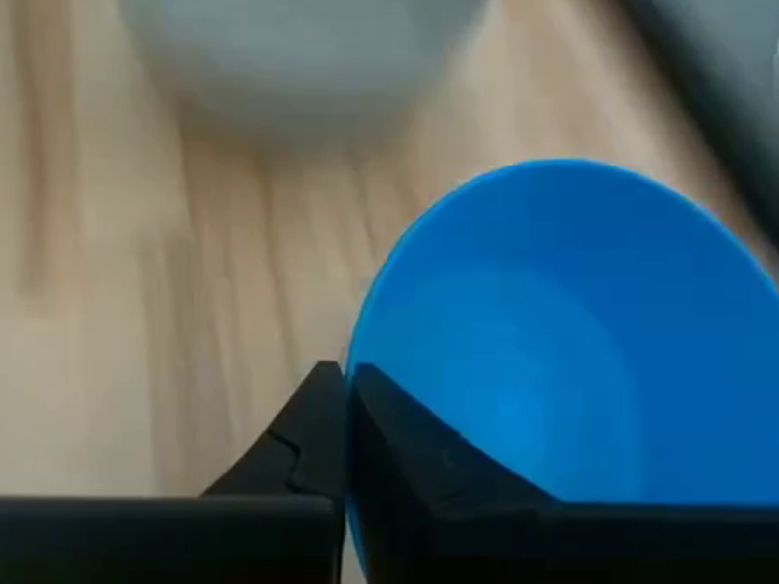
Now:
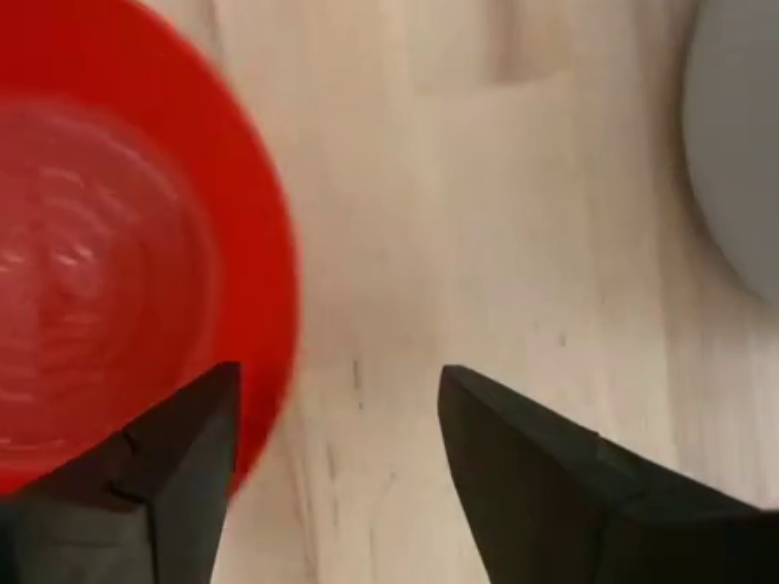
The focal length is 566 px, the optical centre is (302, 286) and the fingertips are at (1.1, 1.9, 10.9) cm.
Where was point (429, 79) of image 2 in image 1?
out of view
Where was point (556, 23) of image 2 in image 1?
[77, 262]
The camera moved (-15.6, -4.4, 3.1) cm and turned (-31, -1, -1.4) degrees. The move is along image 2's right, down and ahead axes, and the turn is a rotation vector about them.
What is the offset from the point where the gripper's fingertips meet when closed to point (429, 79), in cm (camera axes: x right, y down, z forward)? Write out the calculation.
In image 1: out of view, so can't triangulate
Depth ≈ 15.2 cm
Right of the camera = (x - centre x) * depth / focal length = (429 - 302) * 15.2 / 566 = 3.4 cm
Down from the camera = (y - centre y) * depth / focal length = (79 - 286) * 15.2 / 566 = -5.6 cm
From the fingertips = (right, down, depth) - fingertips = (3.4, -5.6, 15.2) - (1.1, 1.9, 10.9) = (2.3, -7.5, 4.3) cm
Between the fingers? no
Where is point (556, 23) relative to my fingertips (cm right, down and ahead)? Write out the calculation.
In image 1: (77, 262)
Lens distortion: small
With the camera's turn undone = (77, 262) rotated by (31, 1, 1.4) degrees = (50, -93)
Disparity in x = 50 - 556 = -506 px
Pixels from centre = 50 - 302 = -252 px
Depth = (focal length * move right - pixels from centre * move ahead) / disparity = (566 * (-15.6) - (-252) * 3.1) / (-506) = (-8829.6 - (-781.2)) / (-506) = -8048.4 / (-506) = 15.9 cm
Right of the camera = (x - centre x) * depth / focal length = (556 - 302) * 15.9 / 566 = 7.1 cm
Down from the camera = (y - centre y) * depth / focal length = (23 - 286) * 15.9 / 566 = -7.4 cm
From the fingertips = (right, down, depth) - fingertips = (7.1, -7.4, 15.9) - (1.1, 1.9, 10.9) = (6.0, -9.3, 5.0) cm
Between the fingers? no
